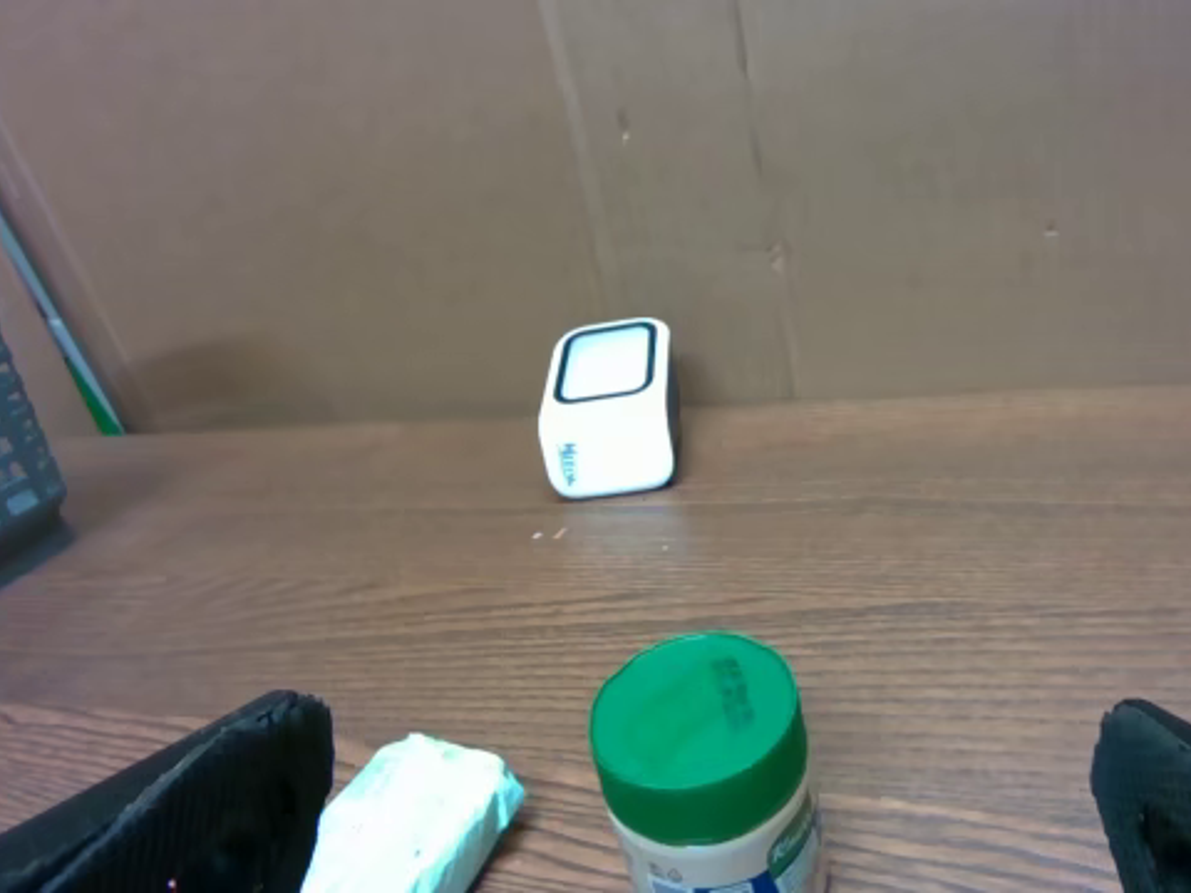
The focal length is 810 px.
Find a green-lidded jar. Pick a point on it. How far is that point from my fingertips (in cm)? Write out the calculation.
Where the fingertips would meet: at (713, 738), depth ≈ 9.5 cm
Green-lidded jar: at (698, 718), depth ≈ 24.1 cm
Ahead = object depth - fingertip depth = 24.1 - 9.5 = 14.6 cm
Right of the fingertips ≈ -0.5 cm
Down from the fingertips ≈ 4.8 cm
Distance = sqrt(ahead^2 + right^2 + down^2) = sqrt(14.6^2 + (-0.5)^2 + 4.8^2) = 15.4 cm
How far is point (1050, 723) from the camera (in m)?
0.32
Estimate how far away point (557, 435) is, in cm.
54.3
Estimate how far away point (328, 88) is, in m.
0.66
